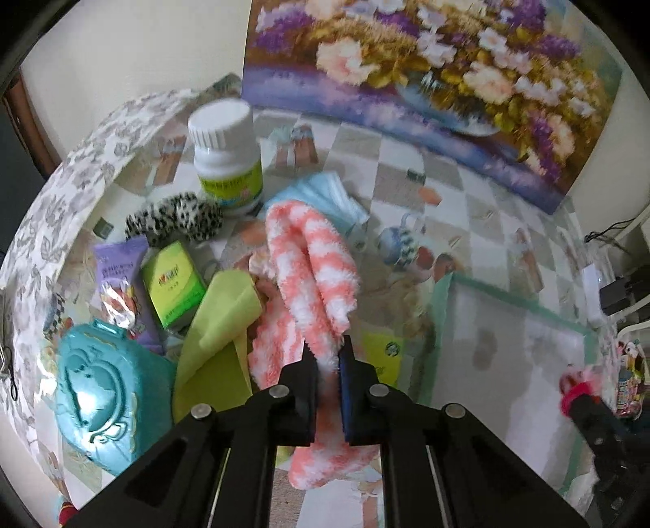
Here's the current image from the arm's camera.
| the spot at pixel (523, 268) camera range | 25.1cm |
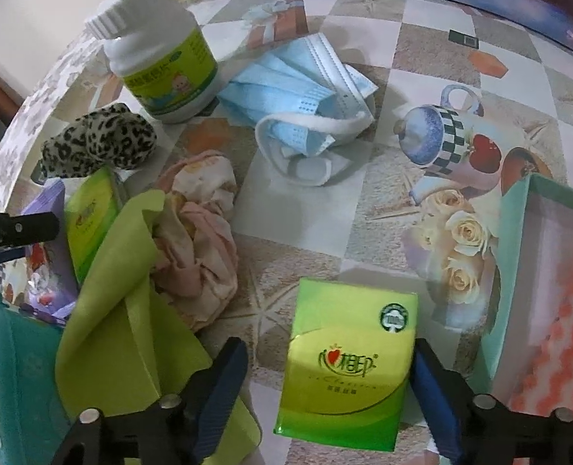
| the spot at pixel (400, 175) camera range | 14.4cm |
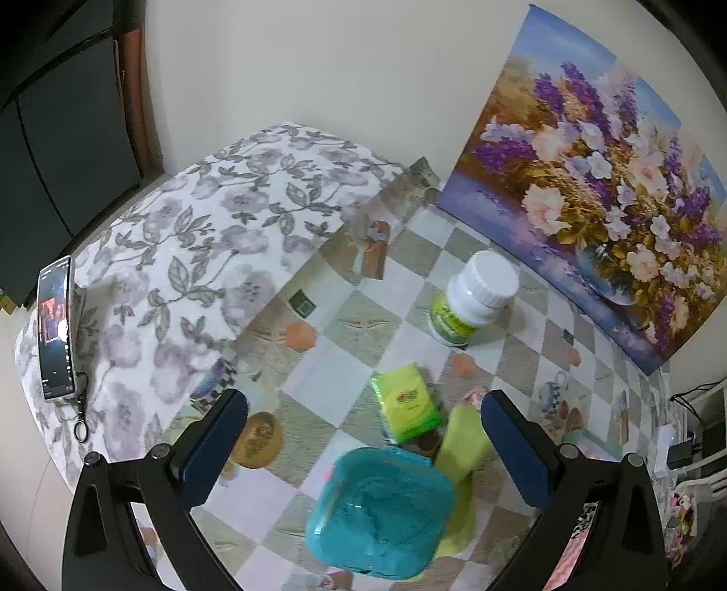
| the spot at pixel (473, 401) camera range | 24.5cm |
